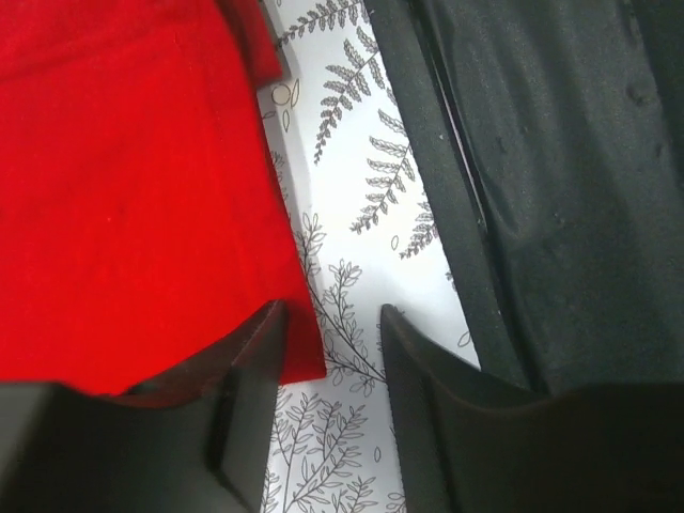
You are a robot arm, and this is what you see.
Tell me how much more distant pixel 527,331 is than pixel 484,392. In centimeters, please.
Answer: About 7.8 centimetres.
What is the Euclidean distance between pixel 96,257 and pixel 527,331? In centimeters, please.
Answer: About 16.3 centimetres.
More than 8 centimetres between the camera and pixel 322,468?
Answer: Yes.
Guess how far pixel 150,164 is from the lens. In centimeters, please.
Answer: About 15.7 centimetres.
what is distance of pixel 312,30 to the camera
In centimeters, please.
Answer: About 15.0 centimetres.
